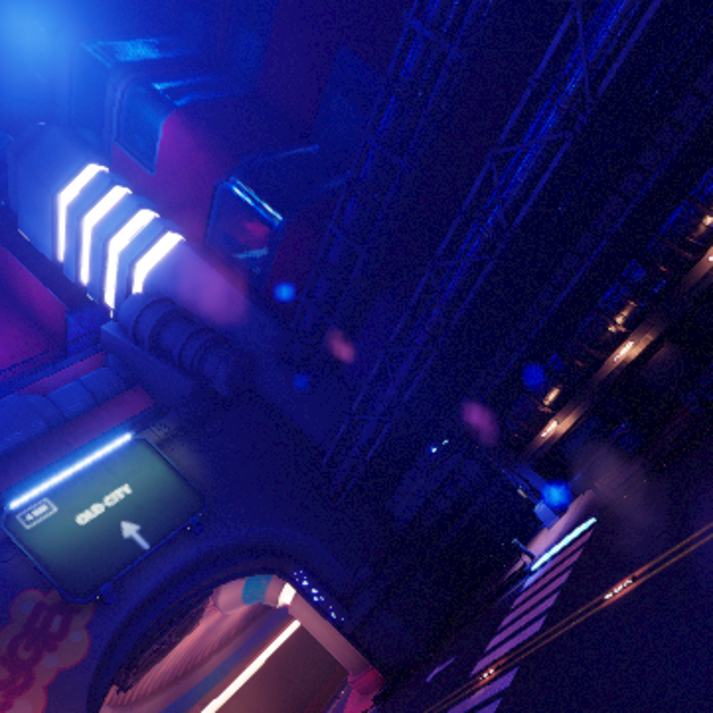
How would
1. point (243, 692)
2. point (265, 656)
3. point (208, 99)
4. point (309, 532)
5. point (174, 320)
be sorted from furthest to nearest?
point (265, 656) → point (243, 692) → point (208, 99) → point (174, 320) → point (309, 532)

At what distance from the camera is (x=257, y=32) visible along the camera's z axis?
42.0 metres

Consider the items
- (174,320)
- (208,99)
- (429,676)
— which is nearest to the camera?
(429,676)

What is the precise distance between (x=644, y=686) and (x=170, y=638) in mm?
31760

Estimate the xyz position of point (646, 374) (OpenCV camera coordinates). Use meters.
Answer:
(11.04, 0.70, 23.16)

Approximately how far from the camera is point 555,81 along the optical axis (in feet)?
65.4

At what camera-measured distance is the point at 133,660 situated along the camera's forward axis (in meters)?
32.4

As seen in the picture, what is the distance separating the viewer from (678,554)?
12.9 m

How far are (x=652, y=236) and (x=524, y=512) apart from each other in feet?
49.1

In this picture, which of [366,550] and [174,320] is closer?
[366,550]

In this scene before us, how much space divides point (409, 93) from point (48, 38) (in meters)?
61.8

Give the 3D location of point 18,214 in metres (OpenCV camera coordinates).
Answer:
(-23.84, -10.01, 47.36)

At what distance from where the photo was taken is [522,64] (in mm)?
33259

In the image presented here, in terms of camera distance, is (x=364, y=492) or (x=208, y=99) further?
(x=208, y=99)

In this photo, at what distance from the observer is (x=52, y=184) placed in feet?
143

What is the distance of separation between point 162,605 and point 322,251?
761 inches

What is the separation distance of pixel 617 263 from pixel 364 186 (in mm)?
12603

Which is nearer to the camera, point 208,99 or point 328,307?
point 328,307

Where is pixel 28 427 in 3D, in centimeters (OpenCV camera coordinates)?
(-1714, 383, 3458)

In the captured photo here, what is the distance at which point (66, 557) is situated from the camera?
94.1ft

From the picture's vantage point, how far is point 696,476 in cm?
1566

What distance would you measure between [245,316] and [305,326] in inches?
211

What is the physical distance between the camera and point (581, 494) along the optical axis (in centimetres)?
2656
